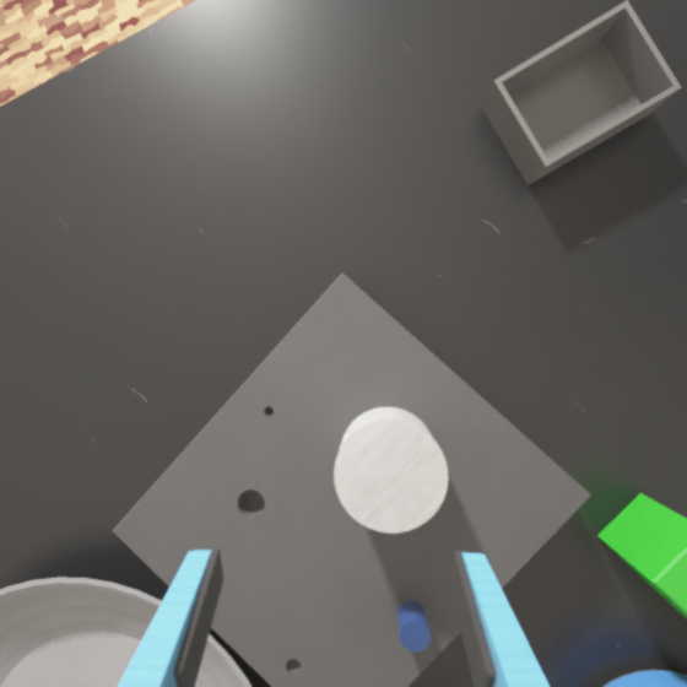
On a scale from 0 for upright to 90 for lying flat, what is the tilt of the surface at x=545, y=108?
Around 90 deg

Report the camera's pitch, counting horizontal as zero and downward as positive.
Around 86 deg

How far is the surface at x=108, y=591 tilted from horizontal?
Around 34 deg

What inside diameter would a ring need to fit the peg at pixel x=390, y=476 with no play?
Around 4 cm

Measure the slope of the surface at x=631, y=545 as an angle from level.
Around 90 deg

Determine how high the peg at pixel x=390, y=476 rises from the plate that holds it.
Around 3 cm

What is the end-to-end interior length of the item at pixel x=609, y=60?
Around 6 cm

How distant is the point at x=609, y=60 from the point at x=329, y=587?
Around 28 cm

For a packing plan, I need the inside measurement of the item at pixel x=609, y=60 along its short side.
Around 4 cm

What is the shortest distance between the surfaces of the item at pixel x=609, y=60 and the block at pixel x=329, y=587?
Around 10 cm

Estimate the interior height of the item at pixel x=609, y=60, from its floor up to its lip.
Around 2 cm

